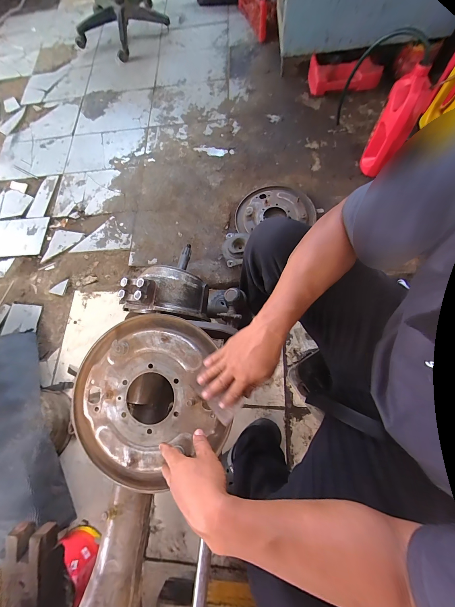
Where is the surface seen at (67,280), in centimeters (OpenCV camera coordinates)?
(-64.2, -8.8, 97.2)

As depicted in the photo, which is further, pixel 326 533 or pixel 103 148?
pixel 103 148

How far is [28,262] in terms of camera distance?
39.45 inches

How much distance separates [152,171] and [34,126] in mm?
748

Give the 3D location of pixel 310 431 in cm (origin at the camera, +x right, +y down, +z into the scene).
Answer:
(24.0, 37.4, 69.8)

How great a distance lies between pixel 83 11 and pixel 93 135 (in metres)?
0.984

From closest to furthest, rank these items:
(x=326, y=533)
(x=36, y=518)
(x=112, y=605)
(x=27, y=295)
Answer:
(x=326, y=533)
(x=112, y=605)
(x=36, y=518)
(x=27, y=295)

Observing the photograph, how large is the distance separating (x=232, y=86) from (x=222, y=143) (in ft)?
1.015

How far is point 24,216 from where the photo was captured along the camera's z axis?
1.072 m

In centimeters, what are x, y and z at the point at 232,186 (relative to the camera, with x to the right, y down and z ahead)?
(2.3, -48.3, 101.1)

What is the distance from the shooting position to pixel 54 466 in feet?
2.179

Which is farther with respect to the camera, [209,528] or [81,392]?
[81,392]

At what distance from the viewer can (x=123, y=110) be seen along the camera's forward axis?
3.934ft

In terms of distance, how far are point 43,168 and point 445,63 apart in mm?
1554

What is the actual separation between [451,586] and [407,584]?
0.044 metres

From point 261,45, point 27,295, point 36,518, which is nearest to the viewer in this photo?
point 36,518

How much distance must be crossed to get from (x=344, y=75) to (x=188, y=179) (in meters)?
0.654

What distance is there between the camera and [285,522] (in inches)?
10.35

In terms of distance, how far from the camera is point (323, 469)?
37.1 cm

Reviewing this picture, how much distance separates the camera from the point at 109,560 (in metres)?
0.391

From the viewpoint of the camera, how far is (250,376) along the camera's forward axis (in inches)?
14.32

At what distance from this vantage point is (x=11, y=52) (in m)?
1.382

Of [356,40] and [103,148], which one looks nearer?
[356,40]
